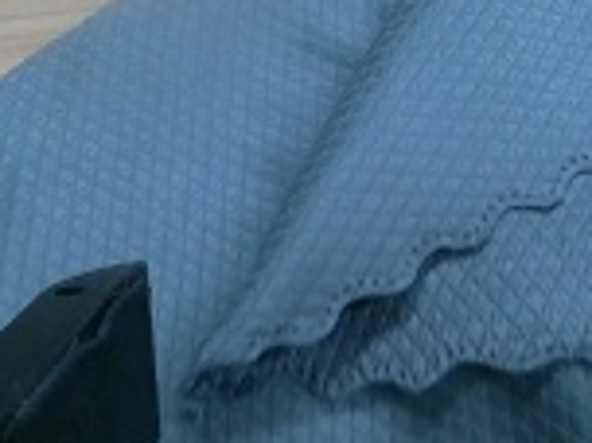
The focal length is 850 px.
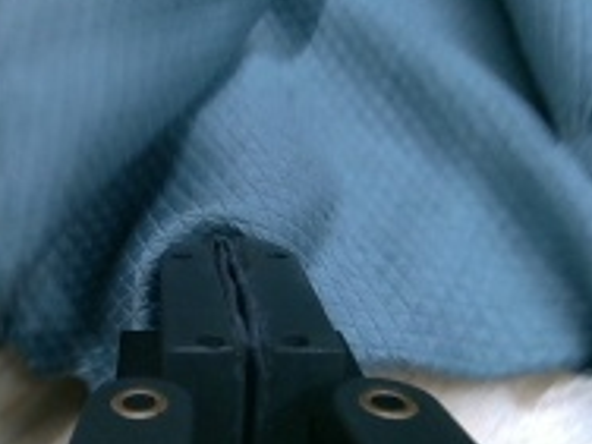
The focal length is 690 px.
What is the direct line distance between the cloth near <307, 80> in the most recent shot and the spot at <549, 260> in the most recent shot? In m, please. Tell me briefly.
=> Roughly 0.049 m.
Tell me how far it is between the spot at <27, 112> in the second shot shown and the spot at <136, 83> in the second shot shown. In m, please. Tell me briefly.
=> approx 0.023 m
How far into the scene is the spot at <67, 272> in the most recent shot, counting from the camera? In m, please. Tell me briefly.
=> Estimated at 0.095 m.
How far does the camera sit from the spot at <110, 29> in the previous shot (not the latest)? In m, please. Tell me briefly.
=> Looks like 0.155 m.
